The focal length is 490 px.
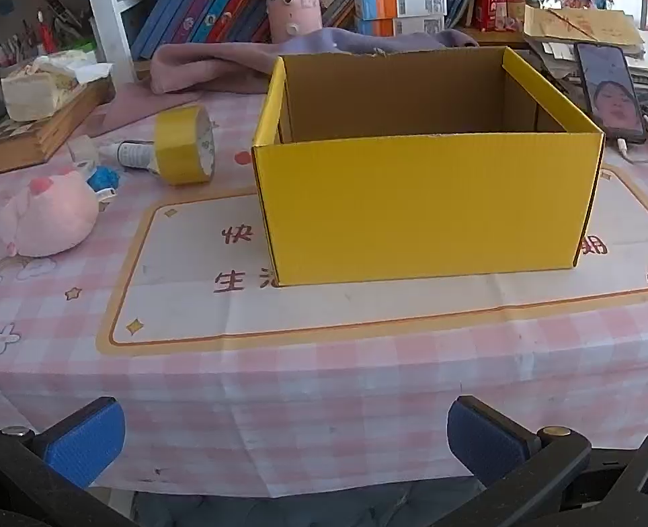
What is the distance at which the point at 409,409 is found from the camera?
350 millimetres

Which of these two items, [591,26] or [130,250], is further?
[591,26]

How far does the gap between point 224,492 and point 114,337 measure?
0.202 m

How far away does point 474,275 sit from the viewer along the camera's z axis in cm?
38.0

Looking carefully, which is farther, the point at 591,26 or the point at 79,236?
the point at 591,26

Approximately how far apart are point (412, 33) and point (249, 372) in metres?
0.626

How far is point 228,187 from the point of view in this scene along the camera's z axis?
20.34 inches

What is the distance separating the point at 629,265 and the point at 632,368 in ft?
0.307

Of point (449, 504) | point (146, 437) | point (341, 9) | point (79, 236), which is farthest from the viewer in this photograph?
point (449, 504)

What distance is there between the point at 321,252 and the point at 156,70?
494 mm

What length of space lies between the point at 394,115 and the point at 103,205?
1.087 ft

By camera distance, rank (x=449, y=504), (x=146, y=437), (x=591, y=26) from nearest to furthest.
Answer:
(x=146, y=437) → (x=591, y=26) → (x=449, y=504)

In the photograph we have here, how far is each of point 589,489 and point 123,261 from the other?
0.427 metres

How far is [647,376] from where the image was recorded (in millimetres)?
336

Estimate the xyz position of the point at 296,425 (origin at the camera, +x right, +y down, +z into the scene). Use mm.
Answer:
(-20, 120, 360)

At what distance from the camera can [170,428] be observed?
36.5 centimetres

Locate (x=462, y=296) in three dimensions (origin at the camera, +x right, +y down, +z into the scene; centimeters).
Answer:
(10.4, 2.4, 36.5)

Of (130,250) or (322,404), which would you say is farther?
(130,250)

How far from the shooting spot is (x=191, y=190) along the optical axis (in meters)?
0.520

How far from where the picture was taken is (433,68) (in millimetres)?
484

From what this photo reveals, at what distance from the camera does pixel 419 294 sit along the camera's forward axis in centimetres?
37.2

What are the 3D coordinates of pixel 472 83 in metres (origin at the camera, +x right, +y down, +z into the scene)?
(0.158, -0.189, 0.490)

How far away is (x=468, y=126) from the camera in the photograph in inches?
20.55
